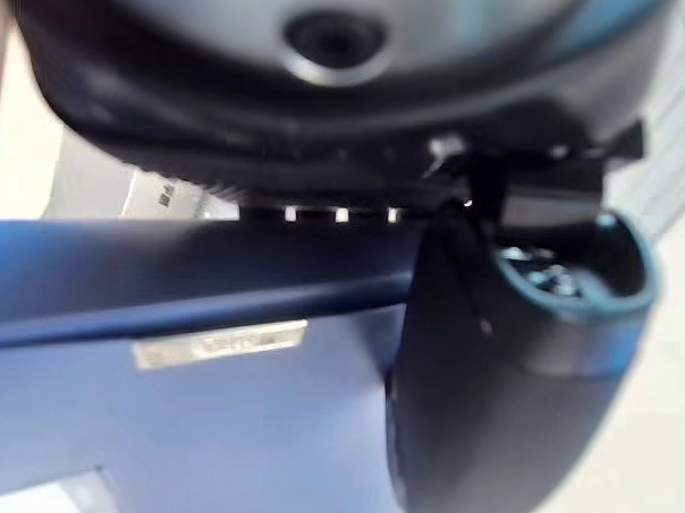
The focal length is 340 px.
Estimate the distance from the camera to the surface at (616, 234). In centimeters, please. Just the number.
5
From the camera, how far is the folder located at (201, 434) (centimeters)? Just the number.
8
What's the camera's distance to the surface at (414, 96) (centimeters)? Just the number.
5
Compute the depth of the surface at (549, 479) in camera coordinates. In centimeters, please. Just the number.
7
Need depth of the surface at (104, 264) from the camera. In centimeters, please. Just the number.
7
